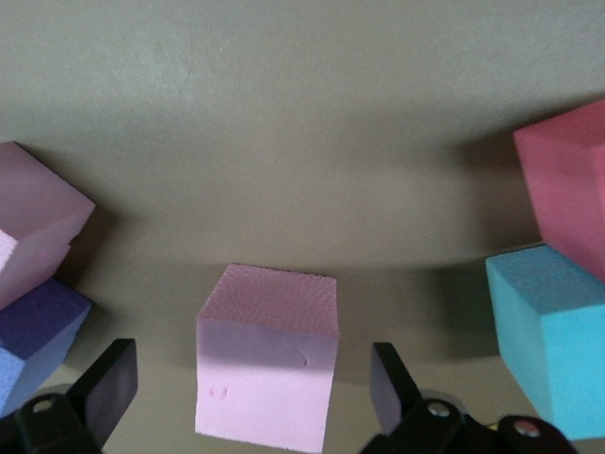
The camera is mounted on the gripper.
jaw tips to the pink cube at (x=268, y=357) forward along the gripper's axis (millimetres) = 6
